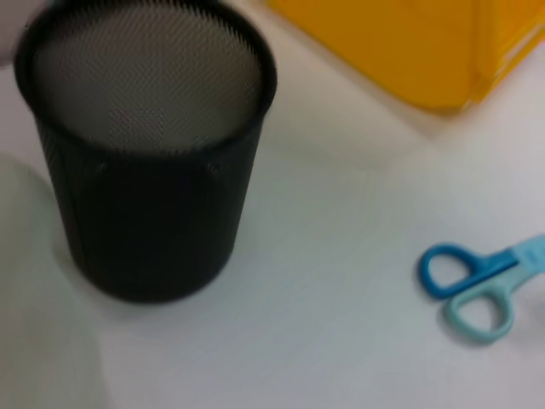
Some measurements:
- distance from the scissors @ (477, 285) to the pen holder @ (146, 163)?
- The distance is about 18.9 centimeters.
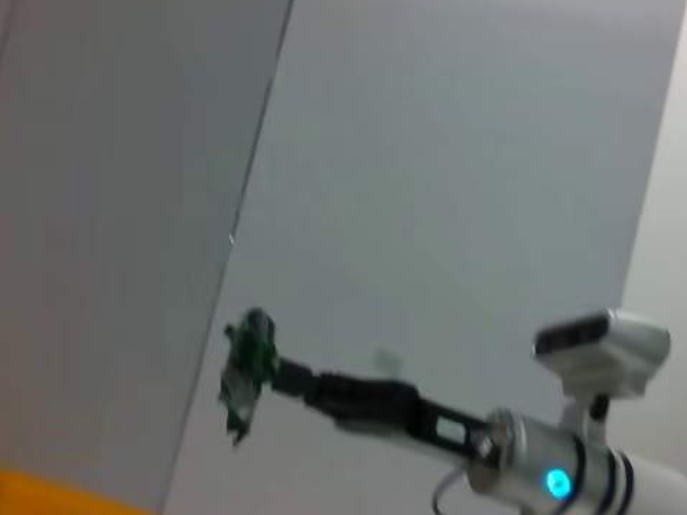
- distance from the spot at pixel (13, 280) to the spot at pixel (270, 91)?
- The distance is about 43.2 centimeters.
